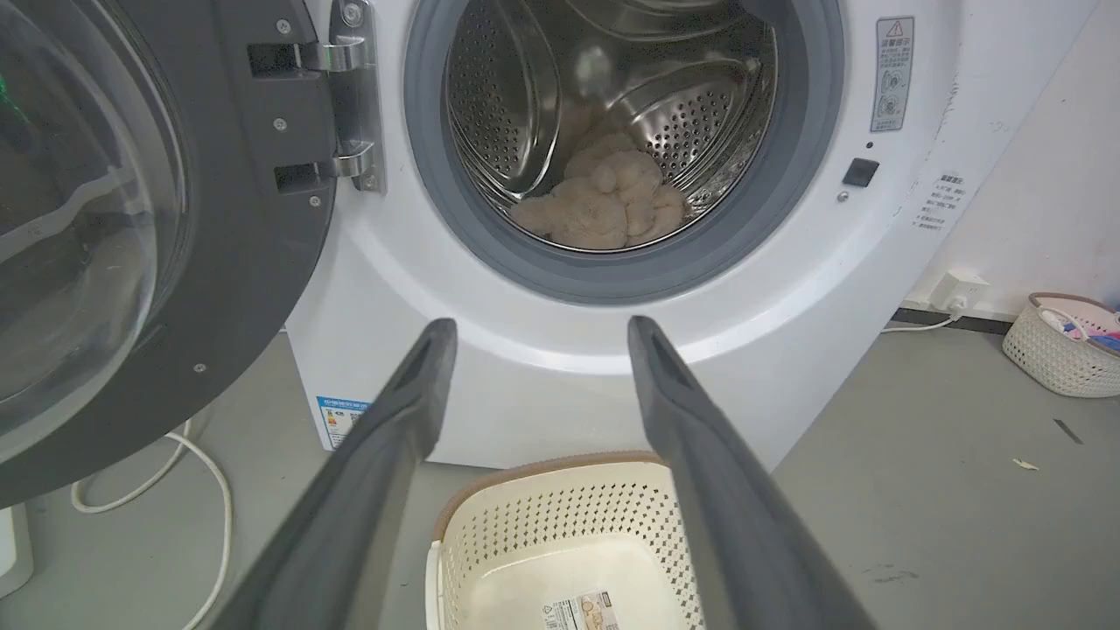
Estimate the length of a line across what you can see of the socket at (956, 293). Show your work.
Real size ≈ 10.7 cm
Opposite edges: (945, 310), (971, 272)
Apparent size = sqrt((971 - 945)^2 + (310 - 272)^2) = 46 px
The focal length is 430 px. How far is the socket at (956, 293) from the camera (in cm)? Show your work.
Depth = focal length * real size / apparent size = 430 * 10.7 / 46 = 100.0 cm
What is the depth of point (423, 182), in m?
0.368
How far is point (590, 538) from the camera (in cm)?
54.1
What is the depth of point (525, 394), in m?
0.489
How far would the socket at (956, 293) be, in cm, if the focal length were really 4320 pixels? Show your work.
Depth = focal length * real size / apparent size = 4320 * 10.7 / 46 = 1004.9 cm
